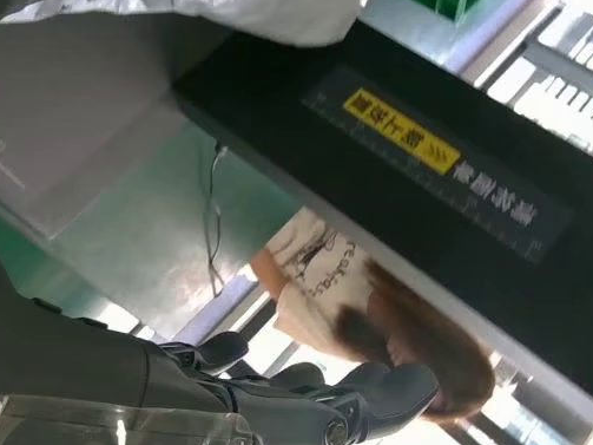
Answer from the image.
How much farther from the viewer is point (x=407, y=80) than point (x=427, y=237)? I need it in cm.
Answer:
4.8 centimeters, approximately.
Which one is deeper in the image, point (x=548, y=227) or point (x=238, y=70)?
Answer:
Point (x=238, y=70), by depth.
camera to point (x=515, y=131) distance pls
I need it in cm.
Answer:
Its depth is about 32.0 centimeters.
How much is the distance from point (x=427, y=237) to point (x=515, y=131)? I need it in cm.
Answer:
Best guess: 9.4 centimeters.
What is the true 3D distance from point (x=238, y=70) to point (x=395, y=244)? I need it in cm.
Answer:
Straight line: 17.0 centimeters.
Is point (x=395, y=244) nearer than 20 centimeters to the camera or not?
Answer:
no
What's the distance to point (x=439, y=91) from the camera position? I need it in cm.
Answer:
Depth: 33.9 centimeters.
